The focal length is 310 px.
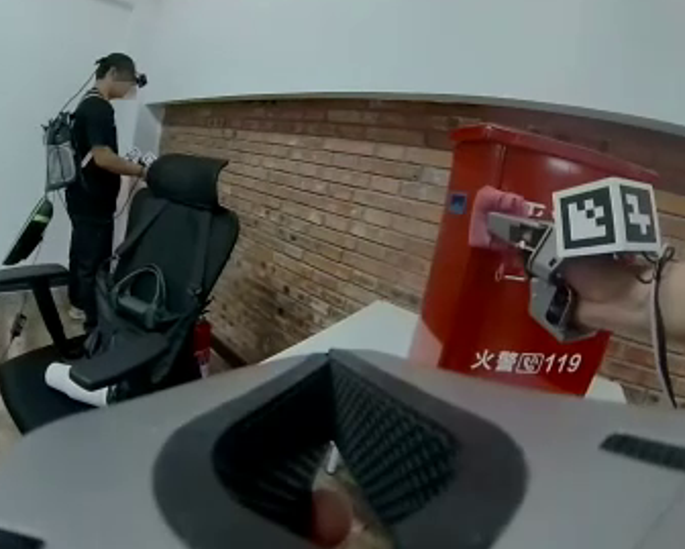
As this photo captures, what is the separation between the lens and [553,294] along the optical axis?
0.982 ft

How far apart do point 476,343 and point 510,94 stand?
61.2cm

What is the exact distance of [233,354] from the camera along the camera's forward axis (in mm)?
1703

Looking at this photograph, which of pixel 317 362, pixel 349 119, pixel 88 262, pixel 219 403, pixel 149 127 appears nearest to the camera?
pixel 219 403

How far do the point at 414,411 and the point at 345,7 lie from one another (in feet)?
3.942

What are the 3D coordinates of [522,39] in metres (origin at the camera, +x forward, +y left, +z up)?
(0.578, -0.482, 0.569)

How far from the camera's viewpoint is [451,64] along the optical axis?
694 mm

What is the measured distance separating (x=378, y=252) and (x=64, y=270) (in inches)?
42.66

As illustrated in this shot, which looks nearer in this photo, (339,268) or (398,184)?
(398,184)

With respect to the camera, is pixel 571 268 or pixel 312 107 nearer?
pixel 571 268

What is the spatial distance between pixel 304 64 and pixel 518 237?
102.5cm

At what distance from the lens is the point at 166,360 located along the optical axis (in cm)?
80.3

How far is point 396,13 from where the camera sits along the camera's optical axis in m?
0.730

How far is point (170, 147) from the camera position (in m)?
1.847

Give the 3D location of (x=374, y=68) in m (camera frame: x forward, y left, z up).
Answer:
(0.819, -0.109, 0.638)

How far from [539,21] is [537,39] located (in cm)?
5.5

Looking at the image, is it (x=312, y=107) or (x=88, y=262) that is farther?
(x=88, y=262)

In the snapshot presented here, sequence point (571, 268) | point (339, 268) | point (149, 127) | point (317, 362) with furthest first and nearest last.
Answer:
point (149, 127) → point (339, 268) → point (571, 268) → point (317, 362)

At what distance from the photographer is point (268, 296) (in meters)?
1.455

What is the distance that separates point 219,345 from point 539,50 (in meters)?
1.982

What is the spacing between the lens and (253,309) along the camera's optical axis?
153.1 cm

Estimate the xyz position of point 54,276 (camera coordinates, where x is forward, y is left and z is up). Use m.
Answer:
(0.780, 0.924, -0.060)

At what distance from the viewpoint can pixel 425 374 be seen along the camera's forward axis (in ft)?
0.336
